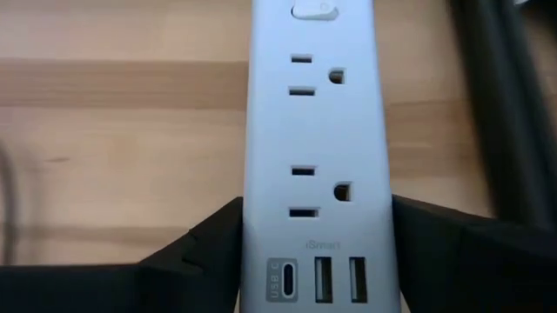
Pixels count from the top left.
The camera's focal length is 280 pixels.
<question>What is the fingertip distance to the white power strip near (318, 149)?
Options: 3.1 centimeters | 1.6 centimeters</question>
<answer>3.1 centimeters</answer>
